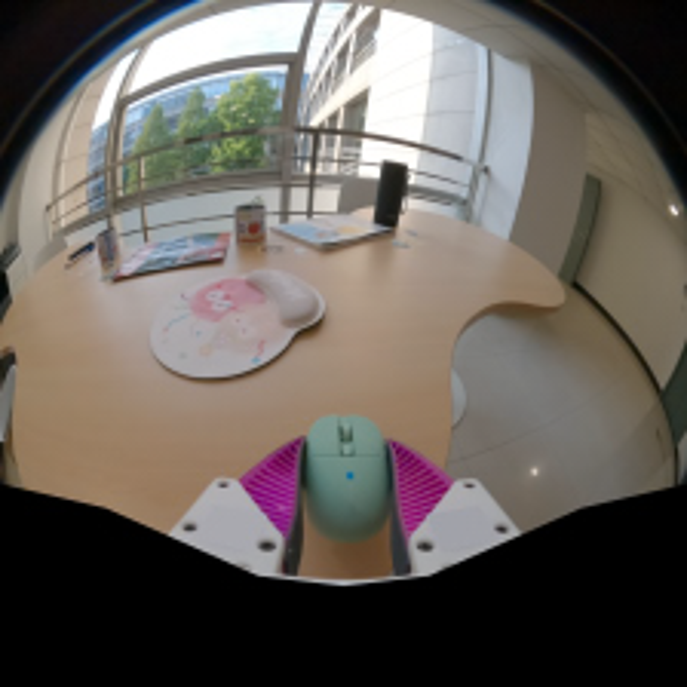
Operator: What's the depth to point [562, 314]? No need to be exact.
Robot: 2.3 metres
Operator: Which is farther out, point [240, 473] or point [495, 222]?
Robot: point [495, 222]
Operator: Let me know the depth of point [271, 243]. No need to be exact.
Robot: 0.6 metres
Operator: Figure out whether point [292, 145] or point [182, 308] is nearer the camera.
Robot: point [182, 308]
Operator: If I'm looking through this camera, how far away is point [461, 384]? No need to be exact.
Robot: 1.3 metres
